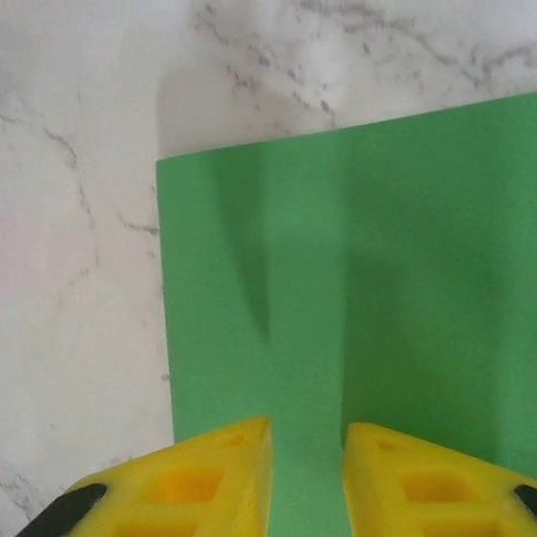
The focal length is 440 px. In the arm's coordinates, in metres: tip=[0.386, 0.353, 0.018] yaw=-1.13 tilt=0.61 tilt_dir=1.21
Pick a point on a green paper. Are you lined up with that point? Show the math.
Green paper: pixel (418, 274)
Where the gripper would land, going straight down: (322, 435)
Error right in the picture: about 0.022 m
Error up in the picture: about 0.036 m
Picture right, in the arm's axes = (cos(yaw), sin(yaw)) = (cos(-1.13), sin(-1.13)) = (0.427, -0.904)
Picture up, in the arm's axes = (-sin(yaw), cos(yaw)) = (0.904, 0.427)
Move = error right * picture right + error up * picture up = 0.022 * (0.427, -0.904) + 0.036 * (0.904, 0.427) = (0.042, -0.005) m
New position = tip + move = (0.386, 0.353) + (0.042, -0.005) = (0.428, 0.348) m
Distance to move = sqrt(0.042^2 + (-0.005)^2) = 0.042 m
Lined up (within 0.02 m)? 0.042 >= 0.02, so no
